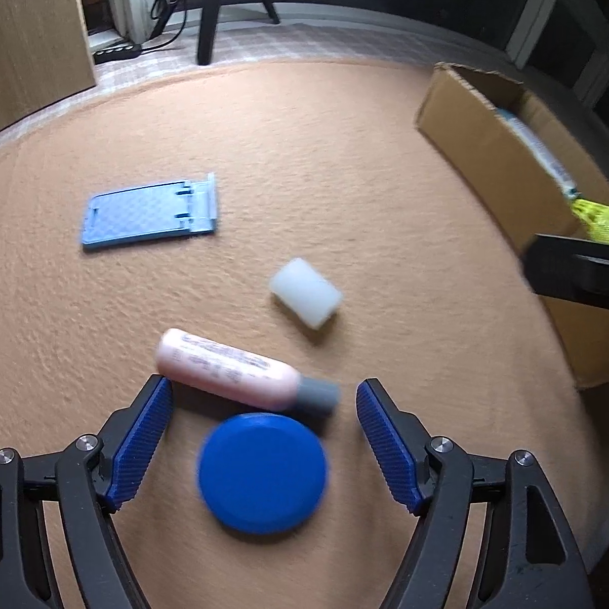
### With y measured upward from the image's bottom edge, is the y of the round blue lid less than the y of the pink bottle at pixel <223, 364>?
Yes

### In pixel coordinates where y counts downward from the top row, which of the round blue lid or the small white cylinder at pixel <307, 293> has the larger y value?
The round blue lid

### With x growing to the right, is centre_x minus the flat blue phone stand at pixel <152, 212>'s x greater than zero?
Yes

